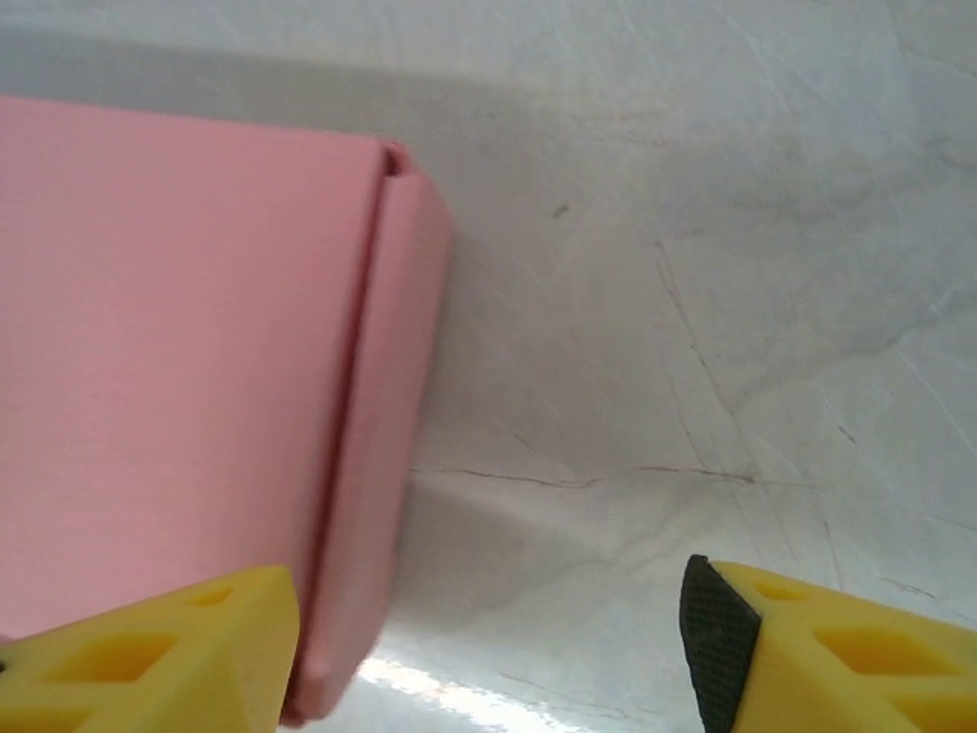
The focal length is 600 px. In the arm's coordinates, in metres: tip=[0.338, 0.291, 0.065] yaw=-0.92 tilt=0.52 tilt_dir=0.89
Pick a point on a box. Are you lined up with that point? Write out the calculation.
Box: at (168, 367)
Spot straight below the gripper: (520, 524)
Error right in the image ≈ -0.062 m
Error up in the image ≈ 0.038 m
Image right, in the arm's axes = (cos(yaw), sin(yaw)) = (cos(-0.92), sin(-0.92)) = (0.606, -0.796)
Image up, in the arm's axes = (-sin(yaw), cos(yaw)) = (0.796, 0.606)
Move = error right × image right + error up × image up = -0.062 × (0.606, -0.796) + 0.038 × (0.796, 0.606) = (-0.007, 0.072) m
Target = tip + move = (0.338, 0.291) + (-0.007, 0.072) = (0.331, 0.363) m
Distance to move = √((-0.007)² + 0.072²) = 0.072 m
Lined up (within 0.02 m)? 0.072 ≥ 0.02, so no
